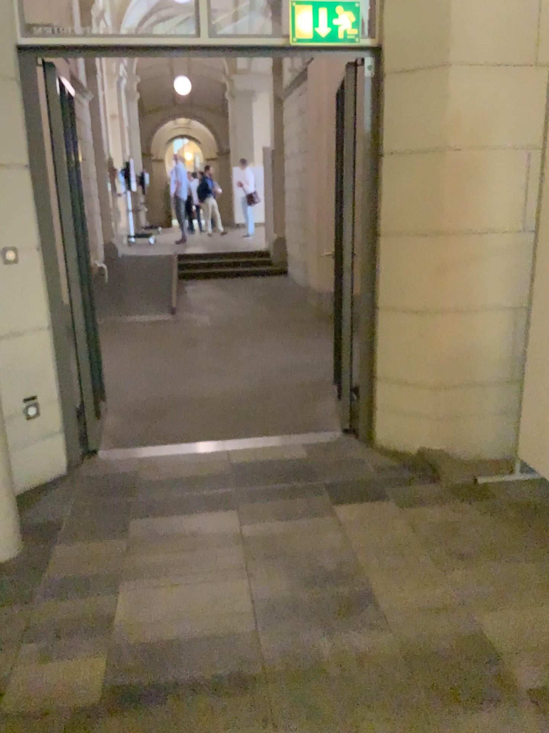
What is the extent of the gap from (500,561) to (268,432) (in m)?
1.73

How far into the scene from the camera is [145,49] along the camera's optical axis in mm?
3123

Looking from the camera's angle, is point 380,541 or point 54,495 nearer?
point 380,541

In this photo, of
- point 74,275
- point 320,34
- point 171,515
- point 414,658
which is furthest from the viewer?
point 74,275

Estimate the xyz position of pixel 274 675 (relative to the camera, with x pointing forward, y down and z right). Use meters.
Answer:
(1.93, 0.99, 0.00)

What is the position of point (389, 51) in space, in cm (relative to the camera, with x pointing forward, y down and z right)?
(308, -153, 58)

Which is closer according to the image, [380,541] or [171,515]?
[380,541]

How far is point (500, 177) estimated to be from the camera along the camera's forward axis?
3104 mm

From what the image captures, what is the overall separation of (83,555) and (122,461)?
955mm

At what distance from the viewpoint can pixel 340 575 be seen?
95.4 inches

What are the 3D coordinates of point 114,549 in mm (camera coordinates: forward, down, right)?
(2619, 811, -675)

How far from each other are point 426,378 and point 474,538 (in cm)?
98

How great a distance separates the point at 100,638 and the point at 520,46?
3138 millimetres

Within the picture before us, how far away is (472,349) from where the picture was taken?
3.31 meters

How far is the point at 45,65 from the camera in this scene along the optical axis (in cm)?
312

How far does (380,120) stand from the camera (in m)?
3.22

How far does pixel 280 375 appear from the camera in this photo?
499 centimetres

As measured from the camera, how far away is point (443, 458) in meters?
3.40

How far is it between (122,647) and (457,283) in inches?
90.9

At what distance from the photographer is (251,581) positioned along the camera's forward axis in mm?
2398

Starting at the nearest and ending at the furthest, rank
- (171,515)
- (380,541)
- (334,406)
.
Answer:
(380,541) < (171,515) < (334,406)

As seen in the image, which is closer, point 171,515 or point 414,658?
point 414,658

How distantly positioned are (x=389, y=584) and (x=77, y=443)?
1.96 meters
